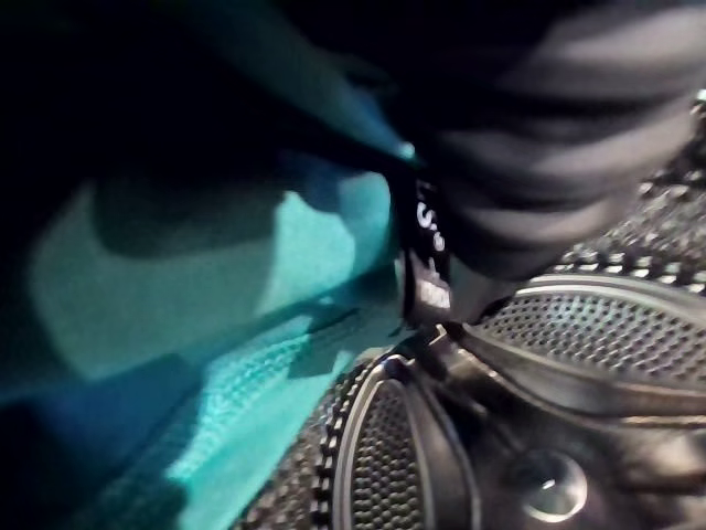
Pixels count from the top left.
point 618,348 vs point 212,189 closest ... Point 212,189
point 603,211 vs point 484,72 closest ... Point 484,72
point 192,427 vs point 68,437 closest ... Point 68,437
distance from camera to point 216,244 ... 0.081 m
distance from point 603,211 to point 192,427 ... 0.118 m
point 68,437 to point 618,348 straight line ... 0.510 m
